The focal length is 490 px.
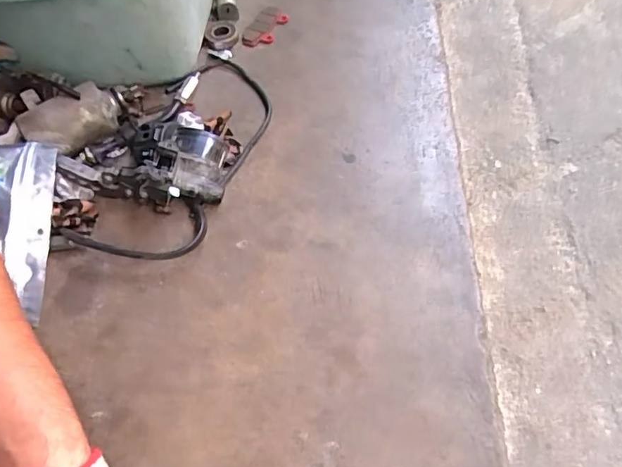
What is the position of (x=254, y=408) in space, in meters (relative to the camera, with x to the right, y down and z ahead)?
(-0.046, 0.142, 0.398)

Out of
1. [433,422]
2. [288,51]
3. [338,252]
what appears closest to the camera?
[433,422]

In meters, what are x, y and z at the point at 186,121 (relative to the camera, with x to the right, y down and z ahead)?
(-0.138, -0.123, 0.544)

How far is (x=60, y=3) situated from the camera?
472 millimetres

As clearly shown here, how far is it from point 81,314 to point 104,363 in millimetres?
60

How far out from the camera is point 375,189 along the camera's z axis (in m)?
0.505

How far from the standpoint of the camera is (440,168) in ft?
1.683

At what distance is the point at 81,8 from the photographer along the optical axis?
474 millimetres

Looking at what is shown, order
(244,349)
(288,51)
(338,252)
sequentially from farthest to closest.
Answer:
1. (288,51)
2. (338,252)
3. (244,349)

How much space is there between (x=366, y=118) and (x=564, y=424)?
354mm

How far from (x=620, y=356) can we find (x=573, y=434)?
0.089 meters

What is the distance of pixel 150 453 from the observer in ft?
1.265

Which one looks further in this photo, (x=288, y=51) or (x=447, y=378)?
(x=288, y=51)

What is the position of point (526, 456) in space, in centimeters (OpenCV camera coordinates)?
(16.5, 17.0, 37.8)

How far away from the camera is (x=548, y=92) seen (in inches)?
23.11

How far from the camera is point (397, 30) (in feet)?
2.132

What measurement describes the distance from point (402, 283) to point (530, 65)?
0.354m

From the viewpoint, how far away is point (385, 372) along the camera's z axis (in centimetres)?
40.9

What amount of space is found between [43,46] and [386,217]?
404 millimetres

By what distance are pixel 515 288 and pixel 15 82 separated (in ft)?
1.834

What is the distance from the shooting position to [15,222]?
0.465 meters

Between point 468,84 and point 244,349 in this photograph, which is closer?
point 244,349

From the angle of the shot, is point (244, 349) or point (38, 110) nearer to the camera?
point (244, 349)
